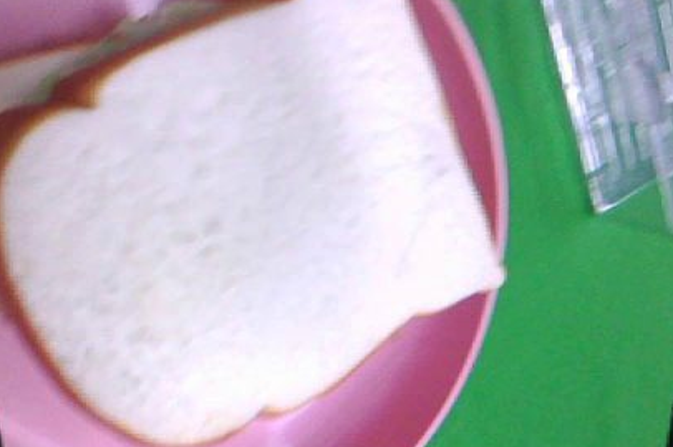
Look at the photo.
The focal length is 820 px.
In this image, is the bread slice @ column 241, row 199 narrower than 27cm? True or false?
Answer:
true
